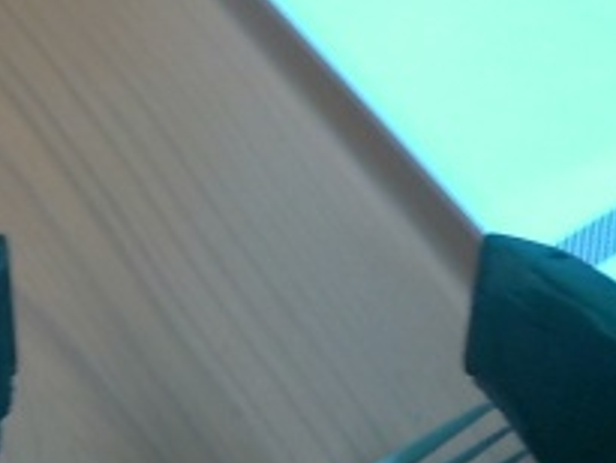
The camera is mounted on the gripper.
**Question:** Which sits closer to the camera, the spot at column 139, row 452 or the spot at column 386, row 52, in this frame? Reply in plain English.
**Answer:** Closer: the spot at column 139, row 452

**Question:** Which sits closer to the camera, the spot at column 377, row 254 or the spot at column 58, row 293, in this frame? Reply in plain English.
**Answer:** Closer: the spot at column 58, row 293

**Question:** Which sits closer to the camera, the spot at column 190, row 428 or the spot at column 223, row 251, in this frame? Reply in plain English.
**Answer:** Closer: the spot at column 190, row 428

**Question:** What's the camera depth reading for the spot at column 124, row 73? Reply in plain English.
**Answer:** It's 20.0 centimeters away.

